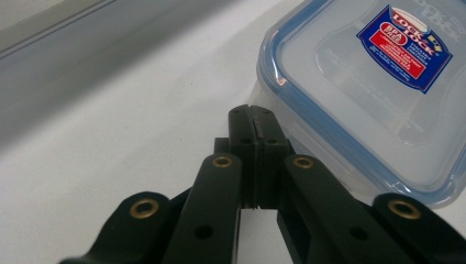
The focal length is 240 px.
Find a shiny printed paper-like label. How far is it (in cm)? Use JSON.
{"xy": [405, 46], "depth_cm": 10.2}
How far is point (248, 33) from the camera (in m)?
0.155
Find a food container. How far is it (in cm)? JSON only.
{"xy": [379, 94], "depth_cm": 9.2}
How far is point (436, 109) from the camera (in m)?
0.094
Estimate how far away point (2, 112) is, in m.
0.115
